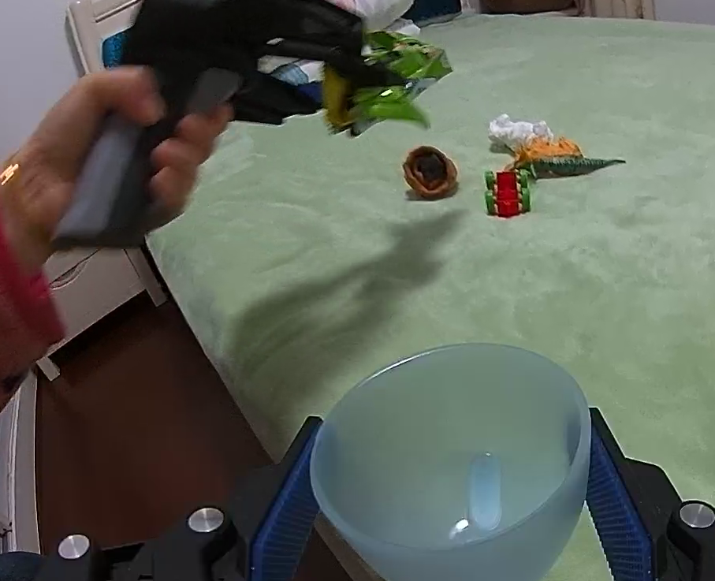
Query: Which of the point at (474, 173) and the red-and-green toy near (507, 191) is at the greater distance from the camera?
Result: point at (474, 173)
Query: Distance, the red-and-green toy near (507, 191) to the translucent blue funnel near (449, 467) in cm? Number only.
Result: 31.7
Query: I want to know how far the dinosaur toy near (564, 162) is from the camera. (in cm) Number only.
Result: 42.8
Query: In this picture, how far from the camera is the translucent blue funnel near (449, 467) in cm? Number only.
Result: 13.2
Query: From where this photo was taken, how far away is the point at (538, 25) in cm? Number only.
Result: 148.7
